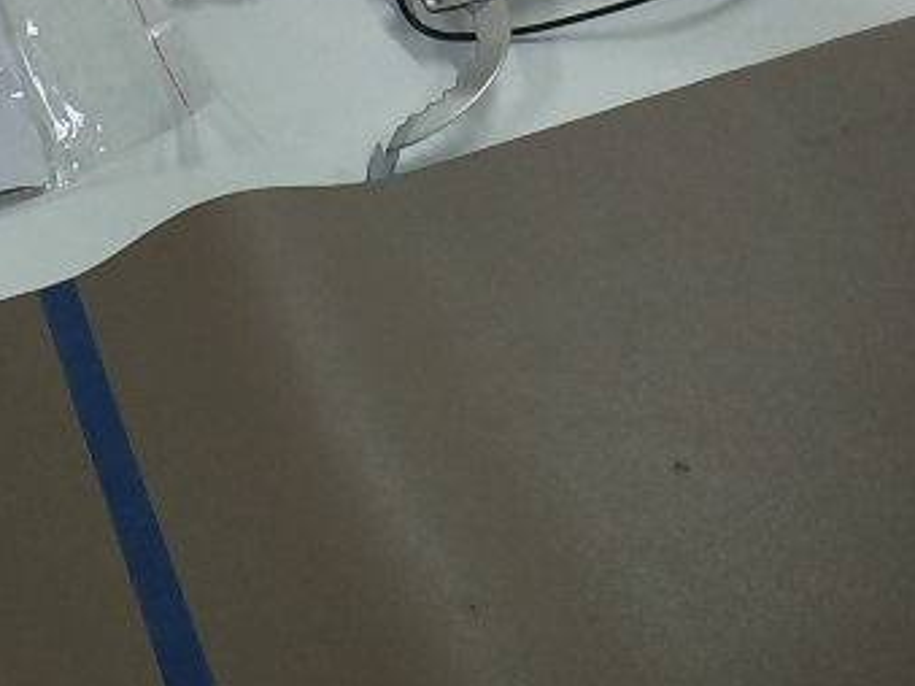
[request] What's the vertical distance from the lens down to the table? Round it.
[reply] approx. 24 cm
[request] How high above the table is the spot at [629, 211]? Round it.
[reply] approx. 0 cm
